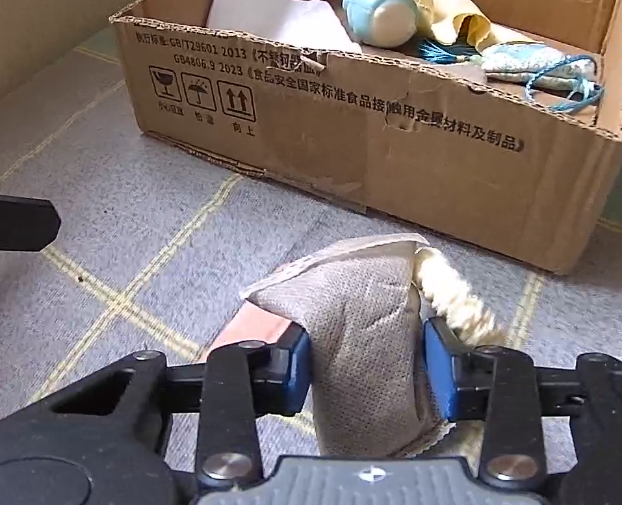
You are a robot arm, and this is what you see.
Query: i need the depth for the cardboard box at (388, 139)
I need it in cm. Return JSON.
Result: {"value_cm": 18.7}
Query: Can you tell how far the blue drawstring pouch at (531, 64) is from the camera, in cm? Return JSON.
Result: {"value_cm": 25.3}
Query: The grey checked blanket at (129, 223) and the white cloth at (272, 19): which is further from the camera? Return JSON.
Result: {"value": "white cloth"}
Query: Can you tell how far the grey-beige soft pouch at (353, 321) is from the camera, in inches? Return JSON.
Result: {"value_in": 5.0}
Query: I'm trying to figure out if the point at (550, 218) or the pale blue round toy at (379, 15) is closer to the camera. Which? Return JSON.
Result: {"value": "point at (550, 218)"}
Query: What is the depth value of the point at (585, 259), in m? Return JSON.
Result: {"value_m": 0.201}
